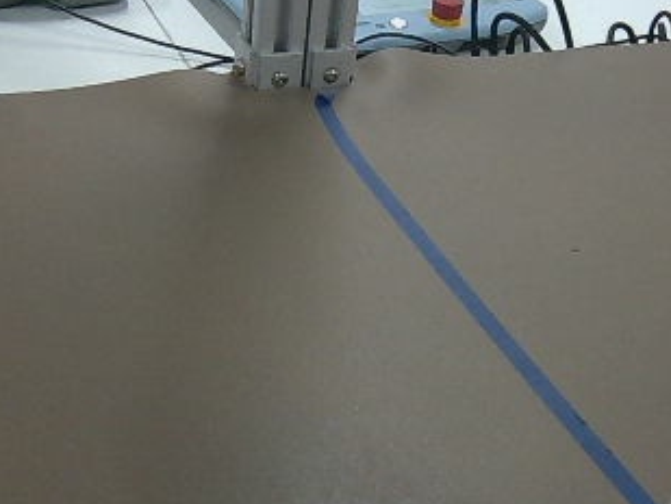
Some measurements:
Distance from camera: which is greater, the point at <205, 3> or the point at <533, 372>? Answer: The point at <205, 3>.
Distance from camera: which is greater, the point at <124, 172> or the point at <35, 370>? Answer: The point at <124, 172>.
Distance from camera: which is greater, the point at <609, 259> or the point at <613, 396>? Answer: The point at <609, 259>.
